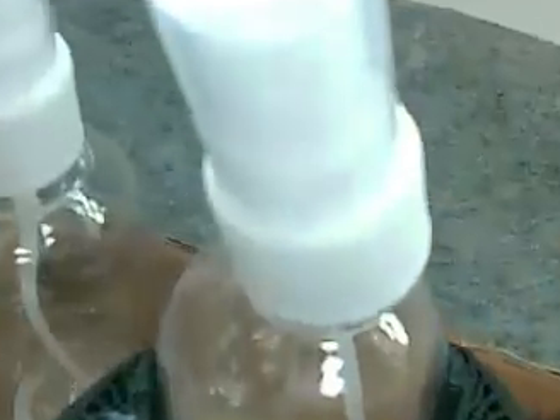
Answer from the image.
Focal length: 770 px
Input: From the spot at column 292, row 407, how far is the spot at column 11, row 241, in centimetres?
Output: They're about 5.7 cm apart.
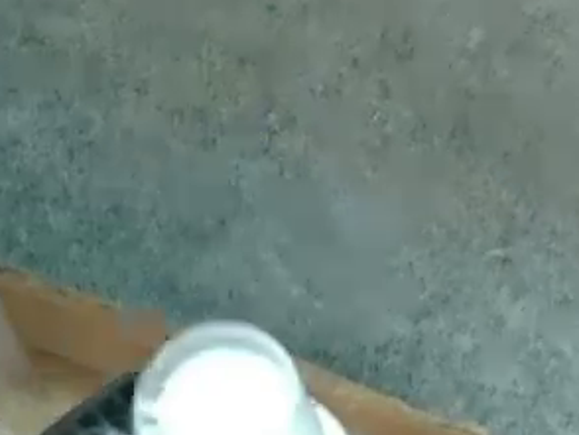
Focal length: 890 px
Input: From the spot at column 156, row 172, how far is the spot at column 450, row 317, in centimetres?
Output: They're about 9.3 cm apart.
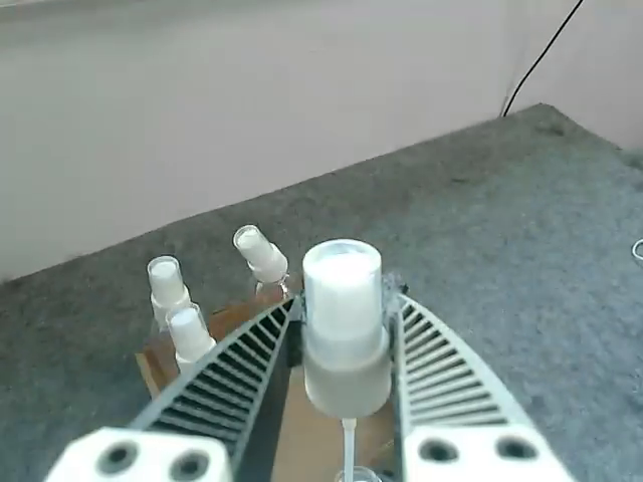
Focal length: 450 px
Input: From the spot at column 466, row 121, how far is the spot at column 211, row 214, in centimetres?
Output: They're about 42.6 cm apart.
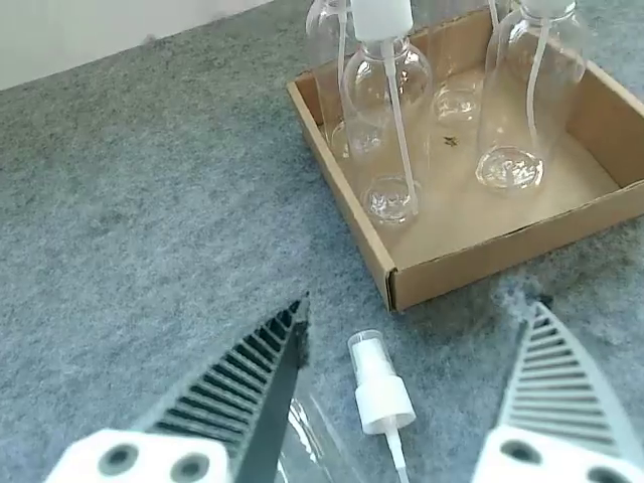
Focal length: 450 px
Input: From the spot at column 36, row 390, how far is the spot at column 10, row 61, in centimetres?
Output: They're about 29.5 cm apart.
